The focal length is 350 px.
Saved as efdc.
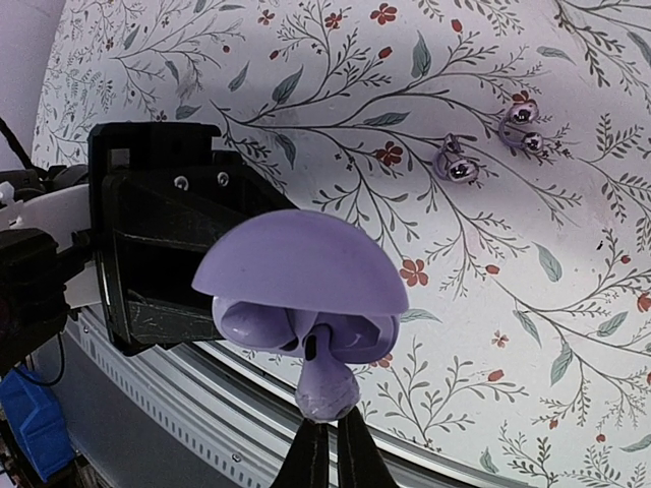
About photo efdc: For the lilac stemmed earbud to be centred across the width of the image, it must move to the left.
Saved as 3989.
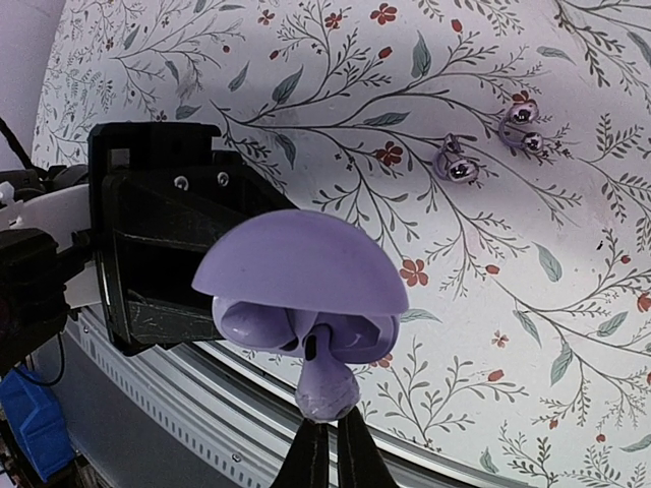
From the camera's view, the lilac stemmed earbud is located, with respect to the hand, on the right.
